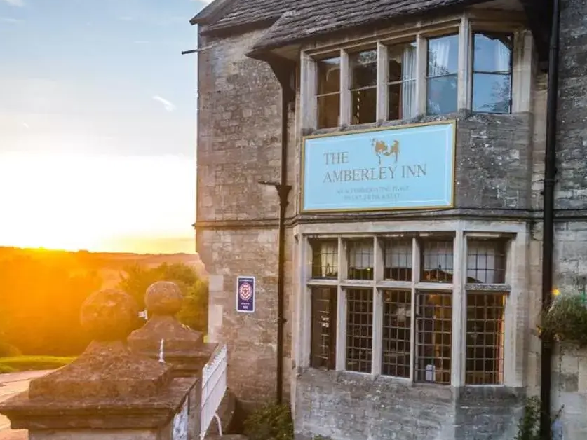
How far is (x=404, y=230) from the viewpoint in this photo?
9.16 m

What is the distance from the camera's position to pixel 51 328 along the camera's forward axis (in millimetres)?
45469

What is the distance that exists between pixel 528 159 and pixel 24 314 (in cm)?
4330

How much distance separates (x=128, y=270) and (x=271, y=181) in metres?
31.2

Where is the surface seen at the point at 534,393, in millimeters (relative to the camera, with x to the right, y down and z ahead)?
(3314, 2386, 8238)

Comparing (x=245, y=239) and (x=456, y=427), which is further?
(x=245, y=239)

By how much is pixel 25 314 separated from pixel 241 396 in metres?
37.7

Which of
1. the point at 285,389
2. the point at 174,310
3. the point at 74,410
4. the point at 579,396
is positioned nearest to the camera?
the point at 74,410

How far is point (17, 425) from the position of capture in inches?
136

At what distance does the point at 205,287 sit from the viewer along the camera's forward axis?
32.2 meters

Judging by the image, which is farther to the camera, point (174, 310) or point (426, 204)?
point (426, 204)

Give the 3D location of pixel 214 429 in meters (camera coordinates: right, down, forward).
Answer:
(-1.03, 2.84, 8.70)

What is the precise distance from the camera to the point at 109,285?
393 centimetres

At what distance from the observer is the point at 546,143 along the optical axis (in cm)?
841

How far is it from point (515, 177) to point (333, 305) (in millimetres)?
3588

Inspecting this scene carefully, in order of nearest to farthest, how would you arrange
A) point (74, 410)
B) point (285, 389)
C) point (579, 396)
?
point (74, 410)
point (579, 396)
point (285, 389)

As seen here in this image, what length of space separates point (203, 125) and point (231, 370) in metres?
4.92

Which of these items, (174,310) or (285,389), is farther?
(285,389)

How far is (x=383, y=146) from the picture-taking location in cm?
955

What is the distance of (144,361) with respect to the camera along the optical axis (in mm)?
3614

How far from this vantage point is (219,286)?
12.8m

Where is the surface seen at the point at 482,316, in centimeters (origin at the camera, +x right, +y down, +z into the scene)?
(266, 136, 864)

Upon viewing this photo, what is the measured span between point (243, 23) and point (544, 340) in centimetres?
830
